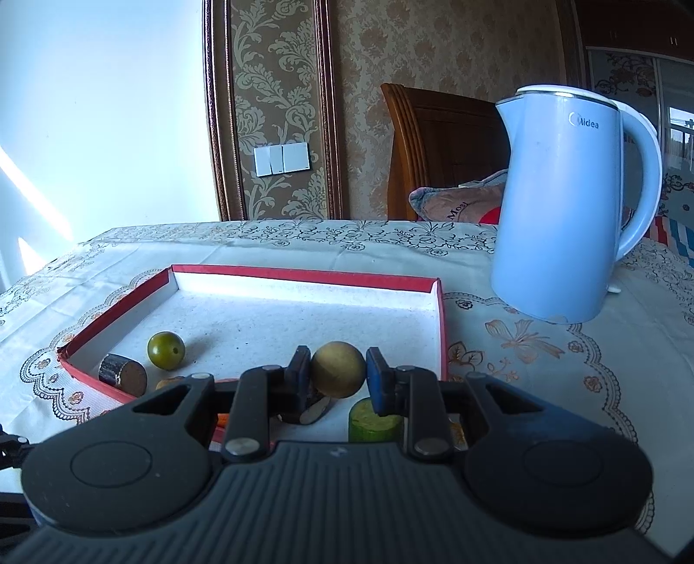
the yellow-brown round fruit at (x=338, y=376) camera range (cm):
12.6
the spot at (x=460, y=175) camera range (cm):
123.5
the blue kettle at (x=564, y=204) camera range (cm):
24.4
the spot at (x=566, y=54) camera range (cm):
163.0
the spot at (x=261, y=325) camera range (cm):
30.2
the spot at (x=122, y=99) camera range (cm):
68.7
